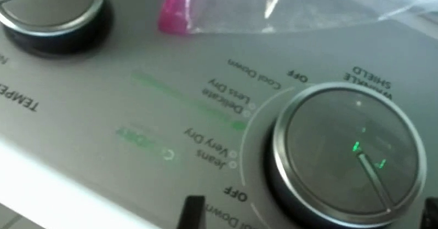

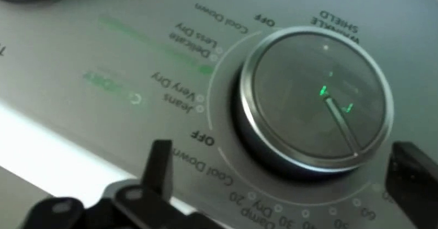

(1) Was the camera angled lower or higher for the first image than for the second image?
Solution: Higher.
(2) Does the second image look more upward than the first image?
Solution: No.
